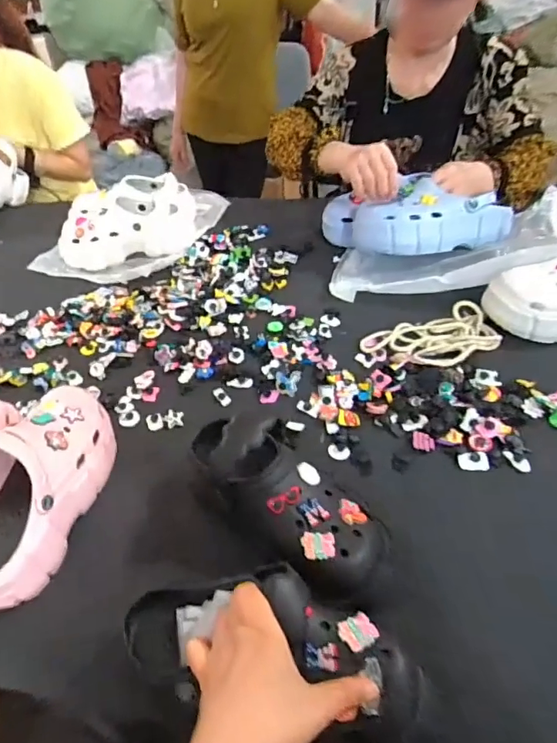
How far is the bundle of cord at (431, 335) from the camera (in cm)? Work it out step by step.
Endpoints: (362, 354), (481, 309)
Physical size ≈ 18.2 cm
Size in the image = √((481 − 362)² + (354 − 309)²) = 127 px
Focal length ≈ 490 px
Depth = focal length × physical size / size in the image = 490 × 18.2 / 127 = 70.2 cm
